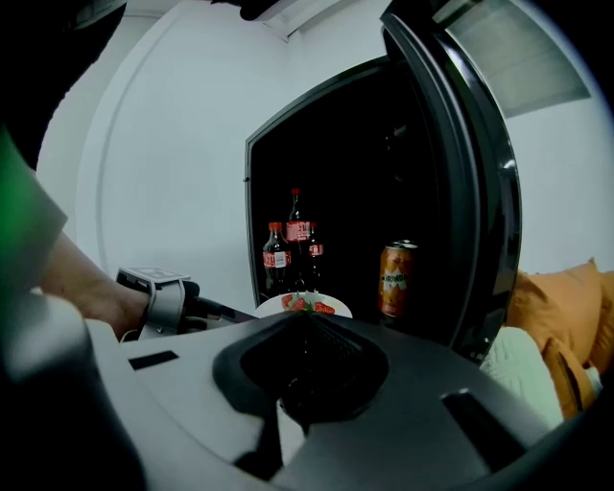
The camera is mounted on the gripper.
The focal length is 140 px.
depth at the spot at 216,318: 13.0 cm
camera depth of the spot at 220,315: 13.5 cm
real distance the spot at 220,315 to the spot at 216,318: 0.6 cm
